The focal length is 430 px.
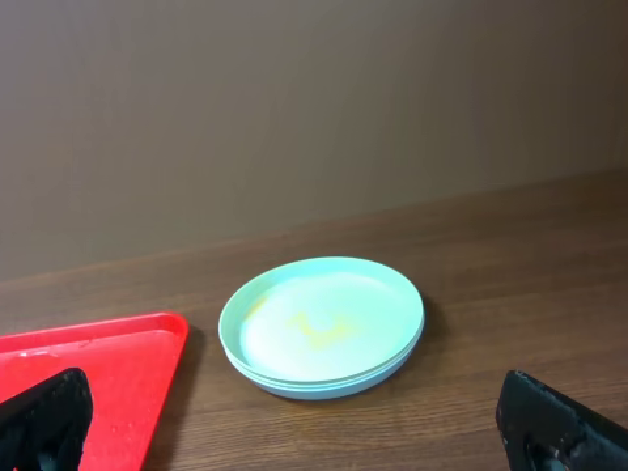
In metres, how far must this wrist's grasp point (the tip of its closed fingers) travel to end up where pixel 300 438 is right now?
0.231

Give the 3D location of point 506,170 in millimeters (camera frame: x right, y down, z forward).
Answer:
(278, -94, 624)

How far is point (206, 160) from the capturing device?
0.579 m

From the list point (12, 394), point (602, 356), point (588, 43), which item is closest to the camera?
point (602, 356)

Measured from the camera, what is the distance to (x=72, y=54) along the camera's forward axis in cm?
50.6

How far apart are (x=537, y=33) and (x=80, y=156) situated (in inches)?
24.40

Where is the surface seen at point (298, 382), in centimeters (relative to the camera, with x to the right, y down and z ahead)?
(-1.2, 11.1, 31.9)

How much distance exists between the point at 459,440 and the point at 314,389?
10.3 cm

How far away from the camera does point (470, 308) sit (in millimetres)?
399

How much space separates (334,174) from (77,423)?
1.762 ft

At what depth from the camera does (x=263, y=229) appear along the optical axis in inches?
24.82

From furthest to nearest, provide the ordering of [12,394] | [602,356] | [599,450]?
[12,394], [602,356], [599,450]

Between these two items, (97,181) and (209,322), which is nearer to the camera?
(209,322)

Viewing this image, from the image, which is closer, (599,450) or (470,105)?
(599,450)

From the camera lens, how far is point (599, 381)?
1.002ft

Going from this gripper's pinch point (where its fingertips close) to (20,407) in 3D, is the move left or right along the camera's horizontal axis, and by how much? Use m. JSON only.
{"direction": "left", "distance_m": 0.046}

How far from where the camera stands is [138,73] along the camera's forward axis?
52.4 cm

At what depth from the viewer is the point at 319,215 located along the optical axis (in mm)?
628

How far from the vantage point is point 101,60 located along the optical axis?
1.683ft

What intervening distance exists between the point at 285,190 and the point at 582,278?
0.369m

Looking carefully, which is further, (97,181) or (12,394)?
(97,181)

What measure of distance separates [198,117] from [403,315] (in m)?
0.368

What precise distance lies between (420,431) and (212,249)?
397 millimetres

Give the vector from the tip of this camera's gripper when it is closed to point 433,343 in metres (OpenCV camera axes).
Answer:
(0.106, 0.057, 0.270)

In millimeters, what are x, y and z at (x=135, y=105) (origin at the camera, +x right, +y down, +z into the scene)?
(-233, -170, 540)

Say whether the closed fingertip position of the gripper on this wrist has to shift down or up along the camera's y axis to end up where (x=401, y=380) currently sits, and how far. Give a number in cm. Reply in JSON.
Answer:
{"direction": "down", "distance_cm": 7.8}

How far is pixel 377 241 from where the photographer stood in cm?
54.9
